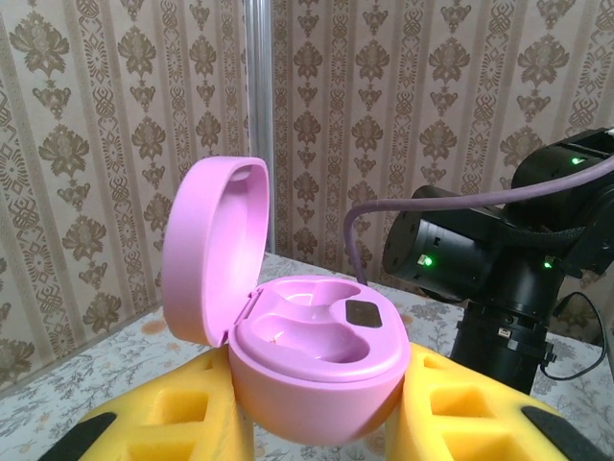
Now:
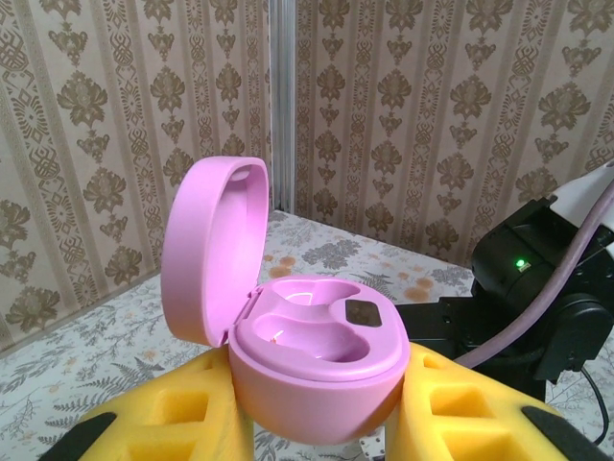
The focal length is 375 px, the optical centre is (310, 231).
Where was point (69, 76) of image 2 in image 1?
[51, 129]
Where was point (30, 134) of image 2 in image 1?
[10, 186]
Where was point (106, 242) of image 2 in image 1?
[84, 289]
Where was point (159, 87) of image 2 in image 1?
[140, 136]
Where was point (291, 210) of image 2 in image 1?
[272, 250]
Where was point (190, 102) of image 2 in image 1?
[171, 149]
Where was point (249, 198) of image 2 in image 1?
moved
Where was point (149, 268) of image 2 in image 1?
[128, 314]
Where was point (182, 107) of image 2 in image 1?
[163, 154]
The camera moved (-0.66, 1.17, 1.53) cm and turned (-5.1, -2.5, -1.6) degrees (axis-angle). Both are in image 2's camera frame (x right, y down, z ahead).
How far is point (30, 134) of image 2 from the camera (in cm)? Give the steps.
Same point in image 1: (10, 186)
Lens distortion: small
With the camera's turn undone = (10, 186) rotated by (5.1, 2.5, 1.6) degrees = (33, 146)
Shift in y = 146 - 134 = 12 px
Pixels from centre = 146 - 231 = -85 px
Depth = (focal length · move down - pixels from centre · move ahead) / shift = (375 · 1.17 - (-85) · 1.53) / 12 = (438.75 - (-130.05)) / 12 = 568.8 / 12 = 47.4 cm
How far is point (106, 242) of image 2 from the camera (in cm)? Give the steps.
Same point in image 1: (84, 289)
Lens distortion: small
With the camera's turn undone = (84, 289) rotated by (5.1, 2.5, 1.6) degrees = (107, 248)
Shift in y = 248 - 242 = 6 px, too small to triangulate
Depth by eye ≈ 60.2 cm
